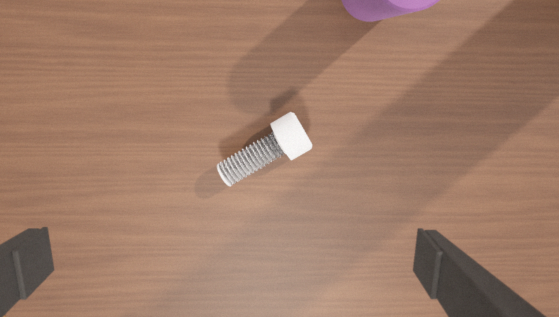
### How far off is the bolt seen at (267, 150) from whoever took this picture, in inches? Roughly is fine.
I'd estimate 9 inches.

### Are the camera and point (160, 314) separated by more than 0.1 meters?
Yep.

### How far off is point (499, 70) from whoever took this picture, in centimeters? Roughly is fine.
Looks like 24 centimeters.

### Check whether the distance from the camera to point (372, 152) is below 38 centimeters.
Yep.

